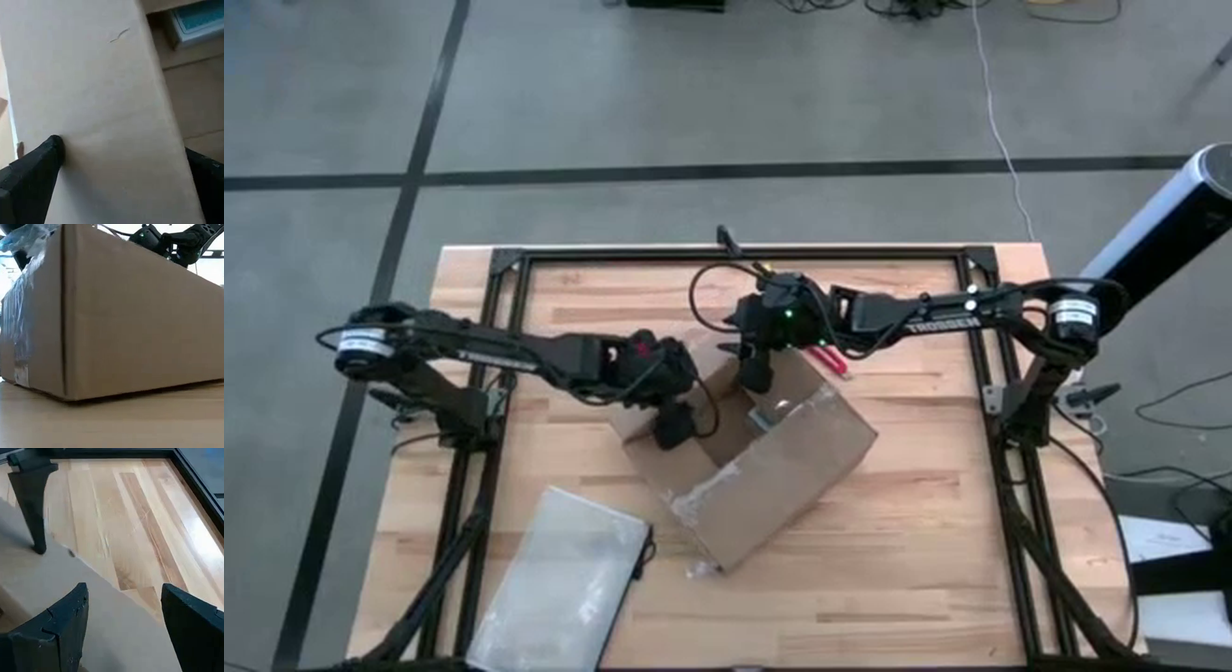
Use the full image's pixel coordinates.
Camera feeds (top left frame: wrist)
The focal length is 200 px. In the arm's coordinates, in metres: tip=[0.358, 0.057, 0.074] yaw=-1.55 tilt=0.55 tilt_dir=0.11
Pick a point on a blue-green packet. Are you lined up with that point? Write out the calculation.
Blue-green packet: at (210, 15)
Spot straight below the gripper: (112, 149)
Offset right in the picture ≈ 0.093 m
Offset up in the picture ≈ 0.120 m
Picture right, in the arm's axes = (cos(yaw), sin(yaw)) = (cos(-1.55), sin(-1.55)) = (0.021, -1.000)
Picture up, in the arm's axes = (-sin(yaw), cos(yaw)) = (1.000, 0.021)
Move = offset right · picture right + offset up · picture up = 0.093 · (0.021, -1.000) + 0.120 · (1.000, 0.021) = (0.122, -0.090) m
Target = tip + move = (0.358, 0.057) + (0.122, -0.090) = (0.480, -0.033) m
Distance to move = √(0.122² + (-0.090)²) = 0.152 m
Lined up (within 0.02 m)? 0.152 ≥ 0.02, so no
